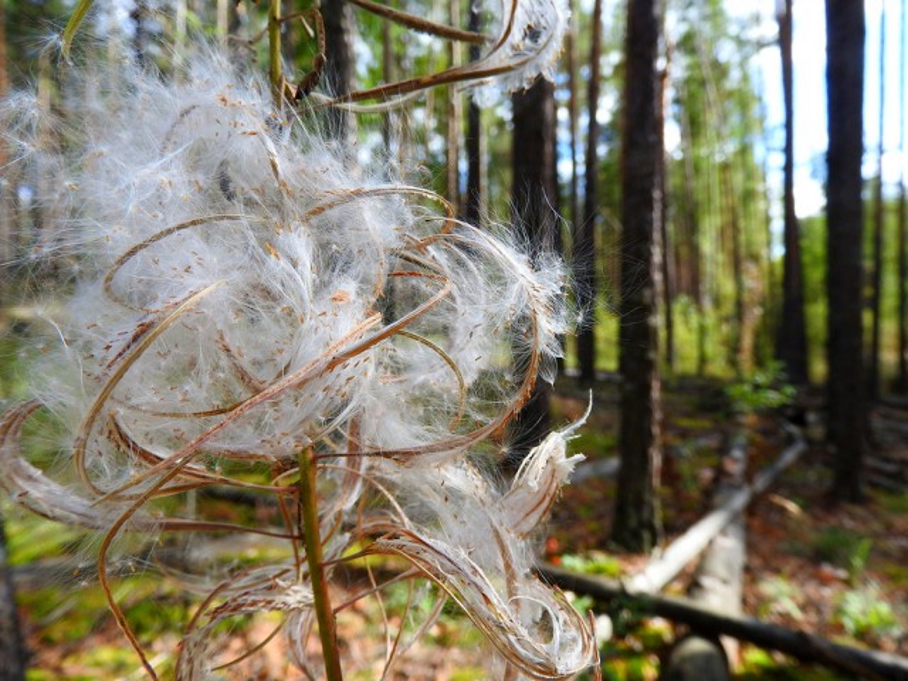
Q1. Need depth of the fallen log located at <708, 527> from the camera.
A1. In this image, the depth of the fallen log located at <708, 527> is roughly 432 cm.

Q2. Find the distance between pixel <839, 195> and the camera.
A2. Pixel <839, 195> sits 550 cm from the camera.

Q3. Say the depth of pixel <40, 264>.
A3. Along the camera's viewing axis, pixel <40, 264> is 133 cm out.

